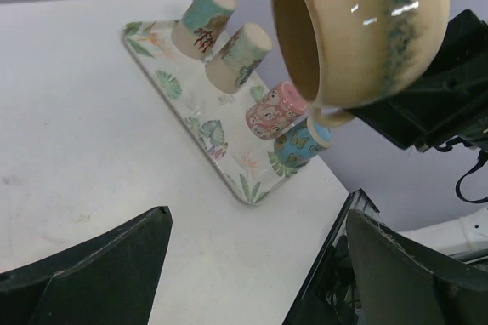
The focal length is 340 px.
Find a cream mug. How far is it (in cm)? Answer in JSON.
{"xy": [360, 32], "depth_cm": 17.0}
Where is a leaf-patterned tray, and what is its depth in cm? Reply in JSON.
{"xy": [212, 113], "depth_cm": 70.5}
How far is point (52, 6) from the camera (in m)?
0.574
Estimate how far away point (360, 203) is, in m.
0.931
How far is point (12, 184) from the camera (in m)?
0.418
